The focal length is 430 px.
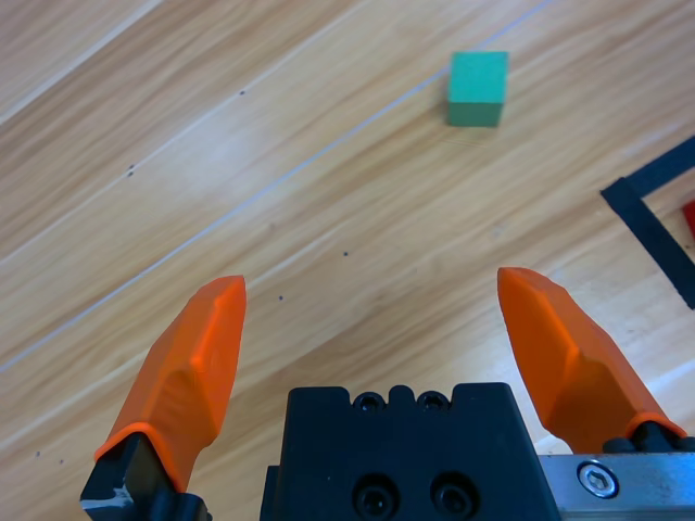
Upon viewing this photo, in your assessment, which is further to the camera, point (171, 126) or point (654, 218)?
point (171, 126)

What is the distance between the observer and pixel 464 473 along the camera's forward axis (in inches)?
2.57

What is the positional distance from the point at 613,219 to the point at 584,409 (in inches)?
10.53

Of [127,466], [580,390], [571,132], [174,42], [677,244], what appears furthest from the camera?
[174,42]

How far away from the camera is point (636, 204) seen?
0.310 m

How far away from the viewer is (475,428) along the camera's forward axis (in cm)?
7.3

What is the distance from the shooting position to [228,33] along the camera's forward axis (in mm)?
413

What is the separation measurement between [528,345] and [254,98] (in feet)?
1.172

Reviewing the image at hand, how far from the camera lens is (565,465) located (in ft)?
0.231

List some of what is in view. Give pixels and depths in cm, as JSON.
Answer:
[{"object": "tape square", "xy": [652, 223], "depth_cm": 30.6}, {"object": "green cube", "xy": [478, 88], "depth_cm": 30.8}]

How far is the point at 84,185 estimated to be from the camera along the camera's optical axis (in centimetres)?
42.9

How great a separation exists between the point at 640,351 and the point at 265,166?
329mm

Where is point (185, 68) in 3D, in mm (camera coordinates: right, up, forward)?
(-159, 193, 419)

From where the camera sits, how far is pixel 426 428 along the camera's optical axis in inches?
2.88

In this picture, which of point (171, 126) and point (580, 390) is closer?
point (580, 390)

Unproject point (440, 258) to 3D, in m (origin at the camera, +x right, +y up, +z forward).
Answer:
(0.074, 0.004, 0.338)

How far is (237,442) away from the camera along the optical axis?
1.171 feet

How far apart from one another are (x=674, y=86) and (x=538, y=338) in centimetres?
32.0
